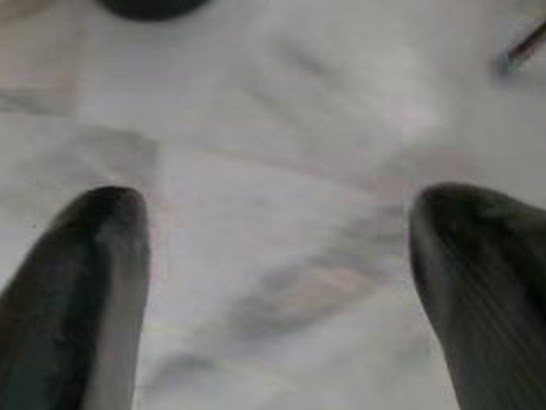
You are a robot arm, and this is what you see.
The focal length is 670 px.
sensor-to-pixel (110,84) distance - 0.908 metres
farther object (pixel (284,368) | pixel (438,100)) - pixel (438,100)
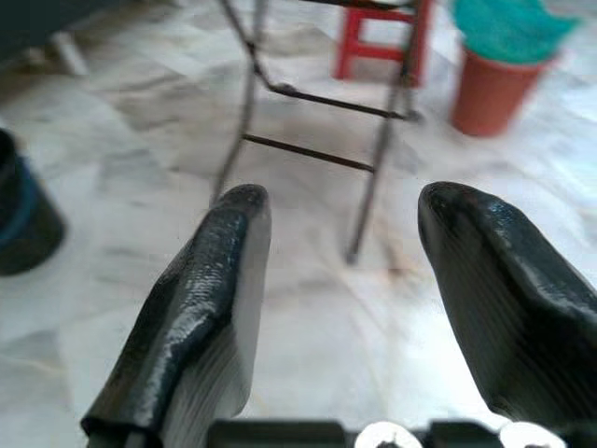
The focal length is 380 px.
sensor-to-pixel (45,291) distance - 0.915 metres
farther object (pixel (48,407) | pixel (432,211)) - pixel (48,407)
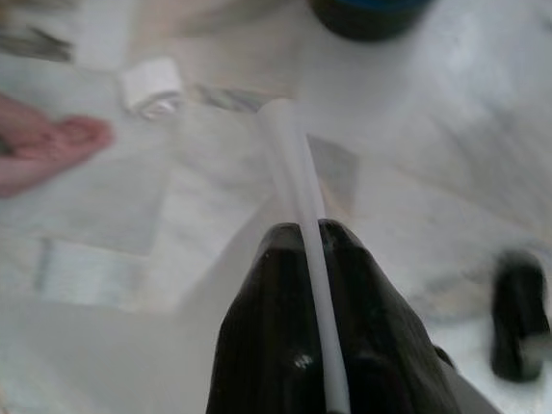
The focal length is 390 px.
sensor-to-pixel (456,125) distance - 0.653 metres
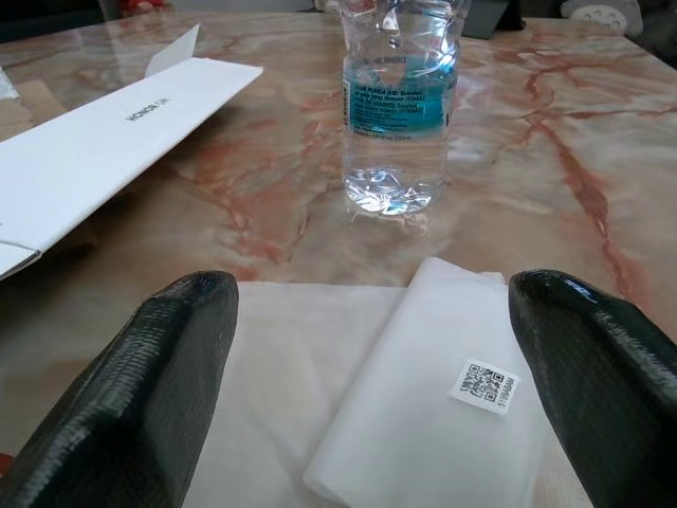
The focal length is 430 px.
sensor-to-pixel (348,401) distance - 0.130 metres
